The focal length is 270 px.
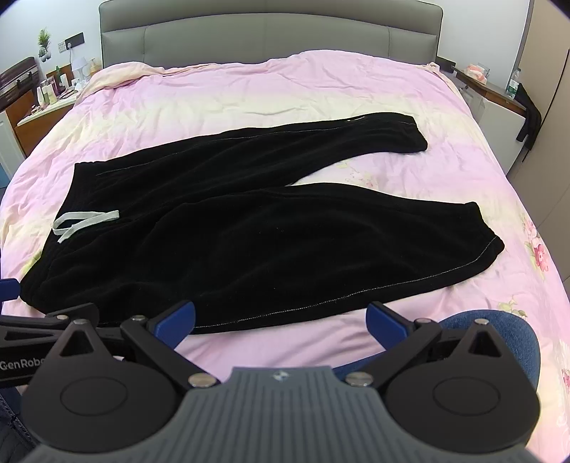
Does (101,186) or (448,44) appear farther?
(448,44)

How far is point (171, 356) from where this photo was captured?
0.217 feet

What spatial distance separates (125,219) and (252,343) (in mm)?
318

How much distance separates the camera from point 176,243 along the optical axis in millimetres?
407

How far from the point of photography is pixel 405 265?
409 millimetres

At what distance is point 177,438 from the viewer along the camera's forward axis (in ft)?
0.120

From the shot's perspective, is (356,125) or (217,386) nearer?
(217,386)

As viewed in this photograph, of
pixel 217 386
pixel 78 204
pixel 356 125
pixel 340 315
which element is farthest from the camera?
pixel 356 125

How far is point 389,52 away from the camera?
1030 mm

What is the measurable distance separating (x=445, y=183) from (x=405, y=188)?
0.122 metres

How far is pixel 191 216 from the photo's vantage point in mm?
418

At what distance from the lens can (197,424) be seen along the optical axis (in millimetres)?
41

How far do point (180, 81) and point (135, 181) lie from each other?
0.583 m

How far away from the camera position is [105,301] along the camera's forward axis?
0.323m

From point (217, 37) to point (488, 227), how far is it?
1.332 m

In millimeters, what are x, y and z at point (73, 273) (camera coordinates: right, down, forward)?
(-346, 54, 333)

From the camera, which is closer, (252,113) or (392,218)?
(392,218)

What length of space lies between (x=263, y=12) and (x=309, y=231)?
1.194m

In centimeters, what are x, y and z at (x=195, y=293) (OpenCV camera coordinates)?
(-12.8, 7.5, 36.2)

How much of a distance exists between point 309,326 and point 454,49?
1827mm

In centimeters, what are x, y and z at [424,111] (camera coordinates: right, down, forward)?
(46.3, -43.1, 72.6)

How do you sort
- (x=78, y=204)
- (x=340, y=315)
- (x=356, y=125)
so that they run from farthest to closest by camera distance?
(x=356, y=125)
(x=78, y=204)
(x=340, y=315)

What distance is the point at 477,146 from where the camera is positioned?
65.8 cm
